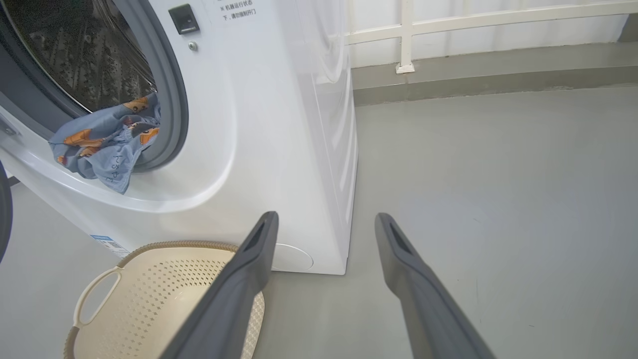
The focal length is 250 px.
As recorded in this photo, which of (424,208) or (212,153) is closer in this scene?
(212,153)

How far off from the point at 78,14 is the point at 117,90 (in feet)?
0.497

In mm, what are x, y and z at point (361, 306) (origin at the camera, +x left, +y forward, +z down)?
(-73, 431, 228)

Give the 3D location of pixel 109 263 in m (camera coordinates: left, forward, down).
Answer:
(0.558, 0.627, 0.227)

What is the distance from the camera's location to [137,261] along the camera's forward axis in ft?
1.541

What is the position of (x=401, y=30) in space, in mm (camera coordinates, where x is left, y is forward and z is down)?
(-277, 825, -501)

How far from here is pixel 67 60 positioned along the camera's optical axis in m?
0.409

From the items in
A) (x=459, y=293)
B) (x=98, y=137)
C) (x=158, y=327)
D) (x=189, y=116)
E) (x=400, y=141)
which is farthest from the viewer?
(x=400, y=141)

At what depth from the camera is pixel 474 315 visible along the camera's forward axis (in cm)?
38.0

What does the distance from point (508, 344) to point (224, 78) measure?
51.2 cm

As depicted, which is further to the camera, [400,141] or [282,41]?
[400,141]

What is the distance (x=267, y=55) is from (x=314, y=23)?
0.092 m

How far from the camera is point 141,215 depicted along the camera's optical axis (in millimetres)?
432

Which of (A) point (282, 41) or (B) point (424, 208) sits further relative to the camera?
(B) point (424, 208)

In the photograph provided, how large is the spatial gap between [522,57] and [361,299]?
3.333 ft

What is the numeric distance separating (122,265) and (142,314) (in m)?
0.116

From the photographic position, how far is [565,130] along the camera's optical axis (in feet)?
2.095

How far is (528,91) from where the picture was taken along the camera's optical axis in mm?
808

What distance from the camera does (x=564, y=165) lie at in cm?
55.7

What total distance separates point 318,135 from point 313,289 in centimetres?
32.9

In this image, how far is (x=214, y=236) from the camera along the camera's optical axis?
1.436 feet

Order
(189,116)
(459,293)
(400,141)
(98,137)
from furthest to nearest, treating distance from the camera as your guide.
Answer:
(400,141) → (459,293) → (98,137) → (189,116)

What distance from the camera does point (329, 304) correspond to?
1.462 ft
